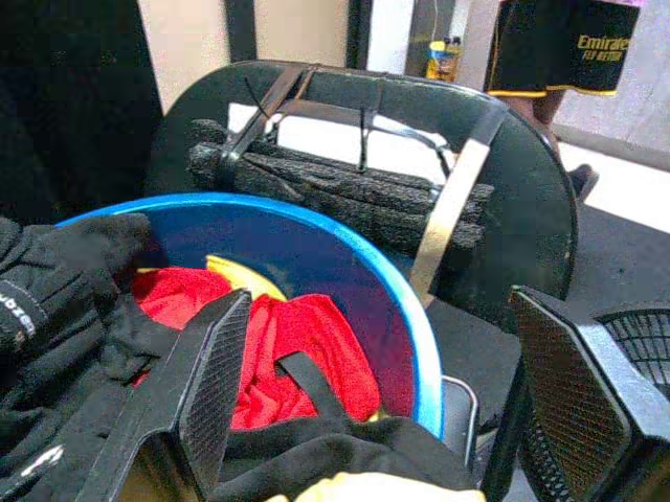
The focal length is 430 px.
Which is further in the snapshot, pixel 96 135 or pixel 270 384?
pixel 96 135

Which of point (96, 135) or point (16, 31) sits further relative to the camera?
point (96, 135)

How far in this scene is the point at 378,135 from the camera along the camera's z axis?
0.33 metres

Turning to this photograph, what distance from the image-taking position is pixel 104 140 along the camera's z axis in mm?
413

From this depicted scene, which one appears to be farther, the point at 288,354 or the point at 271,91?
the point at 271,91

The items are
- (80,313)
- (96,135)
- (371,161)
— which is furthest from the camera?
(96,135)

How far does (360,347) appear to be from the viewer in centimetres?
30.9

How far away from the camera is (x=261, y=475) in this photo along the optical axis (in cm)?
17.2

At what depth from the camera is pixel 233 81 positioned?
1.301 ft

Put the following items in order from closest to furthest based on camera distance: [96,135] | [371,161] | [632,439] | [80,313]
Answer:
[632,439], [80,313], [371,161], [96,135]

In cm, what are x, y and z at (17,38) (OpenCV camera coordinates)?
(-25.1, -16.3, 33.1)

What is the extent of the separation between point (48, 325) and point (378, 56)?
977mm

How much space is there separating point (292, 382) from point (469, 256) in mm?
144

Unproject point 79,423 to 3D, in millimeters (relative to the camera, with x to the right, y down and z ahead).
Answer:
(-129, 90, 210)

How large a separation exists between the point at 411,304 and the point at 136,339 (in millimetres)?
183

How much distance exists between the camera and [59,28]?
0.35m

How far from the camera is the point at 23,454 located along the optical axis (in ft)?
0.65

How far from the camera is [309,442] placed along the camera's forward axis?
180 mm

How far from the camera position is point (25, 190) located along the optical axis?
378 millimetres

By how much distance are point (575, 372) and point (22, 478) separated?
0.21 meters

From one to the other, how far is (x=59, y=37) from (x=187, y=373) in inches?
15.66

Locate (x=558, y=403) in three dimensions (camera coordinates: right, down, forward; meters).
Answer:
(0.045, 0.032, 0.085)
